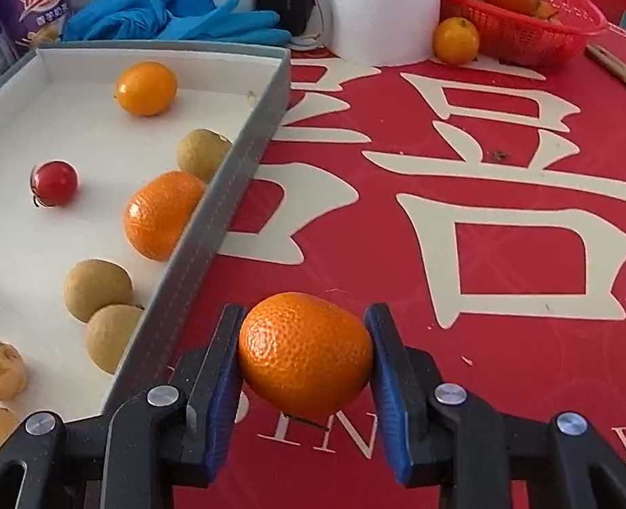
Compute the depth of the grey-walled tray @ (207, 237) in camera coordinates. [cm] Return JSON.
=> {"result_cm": 15.6}
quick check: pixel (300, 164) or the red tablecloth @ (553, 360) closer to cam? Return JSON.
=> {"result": "red tablecloth @ (553, 360)"}
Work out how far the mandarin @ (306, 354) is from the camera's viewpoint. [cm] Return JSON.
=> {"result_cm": 9.3}
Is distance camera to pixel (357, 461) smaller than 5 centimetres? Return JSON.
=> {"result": false}
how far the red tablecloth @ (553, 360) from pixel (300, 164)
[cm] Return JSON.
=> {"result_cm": 15.0}
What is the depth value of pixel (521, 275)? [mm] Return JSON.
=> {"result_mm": 168}
